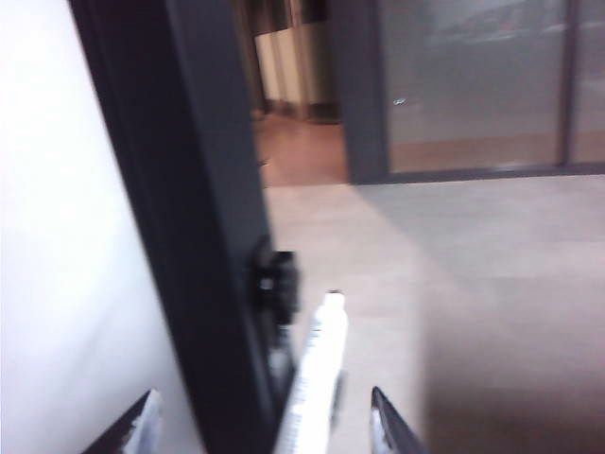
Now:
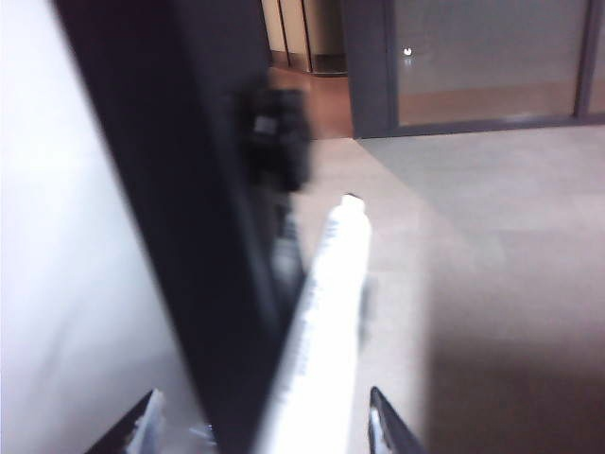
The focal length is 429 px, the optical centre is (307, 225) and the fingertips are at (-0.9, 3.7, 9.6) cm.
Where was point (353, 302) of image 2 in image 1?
[327, 398]
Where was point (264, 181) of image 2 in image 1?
[265, 311]
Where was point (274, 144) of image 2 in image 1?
[274, 296]
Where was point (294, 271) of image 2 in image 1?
[286, 364]
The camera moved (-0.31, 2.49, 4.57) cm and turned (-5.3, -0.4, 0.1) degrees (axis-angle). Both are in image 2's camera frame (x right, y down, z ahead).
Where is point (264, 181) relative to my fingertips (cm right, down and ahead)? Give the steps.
Same point in image 1: (265, 311)
Lens distortion: small
With the camera's turn undone = (265, 311) rotated by (5.3, 0.4, -0.1) degrees = (269, 270)
Shift in y = 270 − 181 = 89 px
Pixels from centre = 270 − 225 = 45 px
Depth = (focal length × move down − pixels from centre × move ahead) ÷ shift = (429 × 2.49 − 45 × 4.57) ÷ 89 = (1068.21 − 205.65) ÷ 89 = 862.56 ÷ 89 = 9.7 cm
Right of the camera = (x − centre x) × depth ÷ focal length = (264 − 307) × 9.7 ÷ 429 = -1.0 cm
Down from the camera = (y − centre y) × depth ÷ focal length = (181 − 225) × 9.7 ÷ 429 = -1.0 cm
From the fingertips = (right, down, depth) − fingertips = (-1.0, -1.0, 9.7) − (-0.9, 3.7, 9.6) = (-0.1, -4.7, 0.1) cm
Would closing now pinch that exact spot? no
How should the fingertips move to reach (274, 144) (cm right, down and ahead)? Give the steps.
Same point in image 1: (274, 296)
Lens distortion: small
With the camera's turn undone = (274, 296) rotated by (5.3, 0.4, -0.1) degrees = (277, 256)
Shift in y = 256 − 144 = 112 px
Pixels from centre = 256 − 225 = 31 px
Depth = (focal length × move down − pixels from centre × move ahead) ÷ shift = (429 × 2.49 − 31 × 4.57) ÷ 112 = (1068.21 − 141.67) ÷ 112 = 926.54 ÷ 112 = 8.3 cm
Right of the camera = (x − centre x) × depth ÷ focal length = (274 − 307) × 8.3 ÷ 429 = -0.6 cm
Down from the camera = (y − centre y) × depth ÷ focal length = (144 − 225) × 8.3 ÷ 429 = -1.6 cm
From the fingertips = (right, down, depth) − fingertips = (-0.6, -1.6, 8.3) − (-0.9, 3.7, 9.6) = (0.3, -5.3, -1.3) cm
Would closing now pinch that exact spot? no
